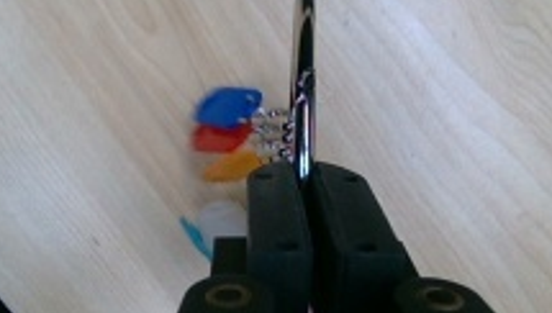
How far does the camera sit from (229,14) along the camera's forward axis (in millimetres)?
267

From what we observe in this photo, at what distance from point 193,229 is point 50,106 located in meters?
0.09

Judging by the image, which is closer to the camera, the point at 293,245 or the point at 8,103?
the point at 293,245

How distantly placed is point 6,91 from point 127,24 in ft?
0.21

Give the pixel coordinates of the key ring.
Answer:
[306, 75]

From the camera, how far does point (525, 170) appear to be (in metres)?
0.30

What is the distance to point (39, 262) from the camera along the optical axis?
26.2 cm

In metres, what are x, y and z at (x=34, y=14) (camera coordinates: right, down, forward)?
(-0.109, -0.064, 0.251)

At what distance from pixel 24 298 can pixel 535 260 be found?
269 millimetres

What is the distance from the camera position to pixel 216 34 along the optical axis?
0.27 meters

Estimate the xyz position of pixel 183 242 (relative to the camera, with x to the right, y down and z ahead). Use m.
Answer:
(-0.046, 0.043, 0.274)

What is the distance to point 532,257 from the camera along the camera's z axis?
1.012 feet

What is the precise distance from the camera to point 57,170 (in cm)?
26.0

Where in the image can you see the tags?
(227,134)

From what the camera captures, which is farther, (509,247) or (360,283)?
(509,247)

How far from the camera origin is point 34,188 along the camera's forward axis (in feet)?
0.85

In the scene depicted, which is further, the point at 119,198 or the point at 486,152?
the point at 486,152

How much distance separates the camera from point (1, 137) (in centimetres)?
25.4

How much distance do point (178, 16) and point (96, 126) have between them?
0.211 feet
